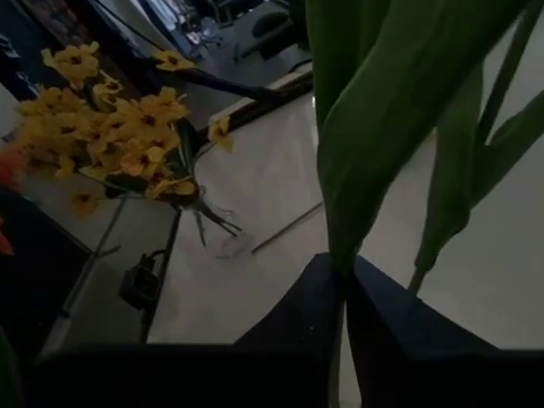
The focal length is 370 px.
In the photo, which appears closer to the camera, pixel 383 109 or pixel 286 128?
pixel 383 109

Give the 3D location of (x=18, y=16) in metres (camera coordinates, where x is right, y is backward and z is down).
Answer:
(-2.036, -3.175, -1.516)

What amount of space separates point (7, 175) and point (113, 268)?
2668mm

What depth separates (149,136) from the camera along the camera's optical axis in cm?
31.9

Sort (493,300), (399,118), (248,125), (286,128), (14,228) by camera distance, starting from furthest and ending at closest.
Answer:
(14,228)
(248,125)
(286,128)
(493,300)
(399,118)

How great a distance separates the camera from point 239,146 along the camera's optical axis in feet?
2.587

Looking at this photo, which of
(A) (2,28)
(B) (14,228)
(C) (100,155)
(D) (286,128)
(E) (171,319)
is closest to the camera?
(C) (100,155)

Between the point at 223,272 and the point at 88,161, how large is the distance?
0.230 m

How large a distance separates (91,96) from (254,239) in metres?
0.274

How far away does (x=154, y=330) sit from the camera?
51.0 cm

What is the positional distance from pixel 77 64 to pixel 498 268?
17.08 inches

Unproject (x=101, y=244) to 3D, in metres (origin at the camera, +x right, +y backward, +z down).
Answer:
(-1.318, -3.000, 0.314)

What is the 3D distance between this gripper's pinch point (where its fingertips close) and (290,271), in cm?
34.8

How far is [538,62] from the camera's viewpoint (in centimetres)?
47.5

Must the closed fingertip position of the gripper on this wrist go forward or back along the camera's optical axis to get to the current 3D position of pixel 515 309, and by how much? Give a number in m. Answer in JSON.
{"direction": "forward", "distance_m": 0.174}

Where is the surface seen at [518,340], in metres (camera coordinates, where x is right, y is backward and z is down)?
(0.190, -0.266, 0.105)

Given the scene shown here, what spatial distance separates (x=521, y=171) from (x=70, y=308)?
2720 mm

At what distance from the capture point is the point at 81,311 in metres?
2.417

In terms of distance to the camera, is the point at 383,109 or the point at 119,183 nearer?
the point at 383,109

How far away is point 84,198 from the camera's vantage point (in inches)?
14.79

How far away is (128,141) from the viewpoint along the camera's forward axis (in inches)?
12.55

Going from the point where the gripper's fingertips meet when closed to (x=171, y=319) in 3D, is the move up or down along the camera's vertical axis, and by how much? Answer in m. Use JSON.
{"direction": "down", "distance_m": 0.135}

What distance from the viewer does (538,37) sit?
514 millimetres

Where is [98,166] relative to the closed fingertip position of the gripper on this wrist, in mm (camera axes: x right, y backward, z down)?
(-179, -247, -54)

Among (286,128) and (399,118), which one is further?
(286,128)

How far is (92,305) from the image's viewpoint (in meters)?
2.398

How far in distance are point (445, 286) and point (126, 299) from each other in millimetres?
417
